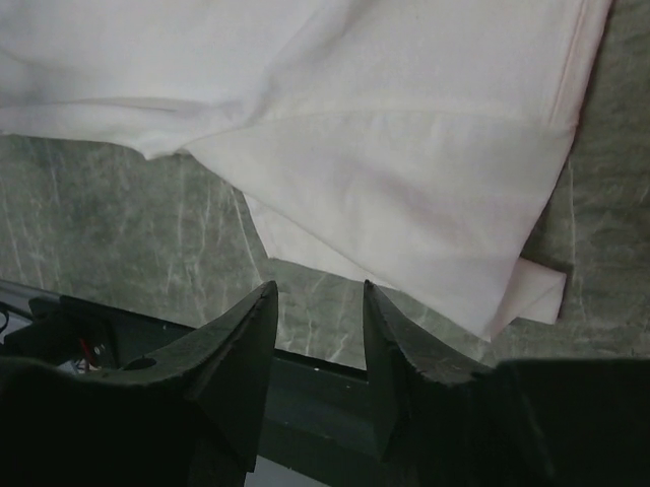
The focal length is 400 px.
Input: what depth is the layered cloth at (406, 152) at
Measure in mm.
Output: 205 mm.
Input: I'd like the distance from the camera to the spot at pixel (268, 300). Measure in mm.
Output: 127 mm.
